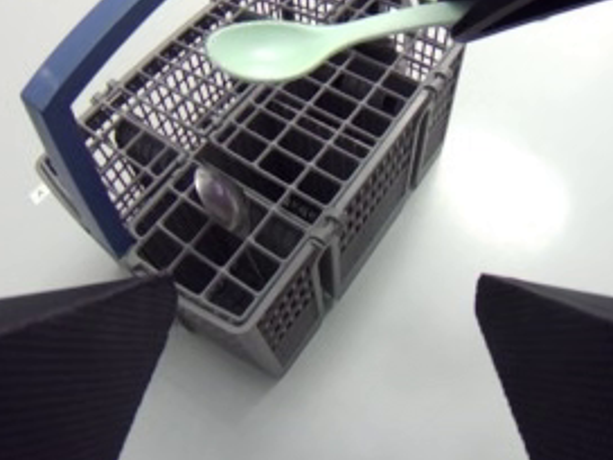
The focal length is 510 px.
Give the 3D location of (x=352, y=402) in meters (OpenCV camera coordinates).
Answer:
(0.026, 0.103, 0.292)

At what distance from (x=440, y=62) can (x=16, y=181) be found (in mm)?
351

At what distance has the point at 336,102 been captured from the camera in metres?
0.25

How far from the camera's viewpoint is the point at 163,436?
28.9cm

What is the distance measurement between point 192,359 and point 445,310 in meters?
0.16

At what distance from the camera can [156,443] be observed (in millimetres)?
287

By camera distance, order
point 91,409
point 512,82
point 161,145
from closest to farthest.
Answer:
point 91,409, point 161,145, point 512,82

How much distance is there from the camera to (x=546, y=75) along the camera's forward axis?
1.304 ft

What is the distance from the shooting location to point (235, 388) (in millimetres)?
301

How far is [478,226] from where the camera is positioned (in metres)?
0.34

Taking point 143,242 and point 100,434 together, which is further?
point 143,242

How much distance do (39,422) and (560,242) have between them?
0.34 m

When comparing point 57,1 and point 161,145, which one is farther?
point 57,1

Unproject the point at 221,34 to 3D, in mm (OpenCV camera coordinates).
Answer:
(-26, -57, 143)

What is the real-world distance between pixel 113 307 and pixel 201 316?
12.1cm

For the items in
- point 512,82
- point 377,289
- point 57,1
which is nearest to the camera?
point 377,289

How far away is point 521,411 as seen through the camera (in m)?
0.09

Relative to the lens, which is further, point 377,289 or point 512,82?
point 512,82

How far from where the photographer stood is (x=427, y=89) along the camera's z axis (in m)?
0.25

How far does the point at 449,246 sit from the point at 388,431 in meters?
0.13

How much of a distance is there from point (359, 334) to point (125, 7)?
0.23m

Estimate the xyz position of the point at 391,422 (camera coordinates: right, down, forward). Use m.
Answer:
(0.048, 0.115, 0.284)

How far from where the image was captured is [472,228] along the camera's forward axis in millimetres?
337
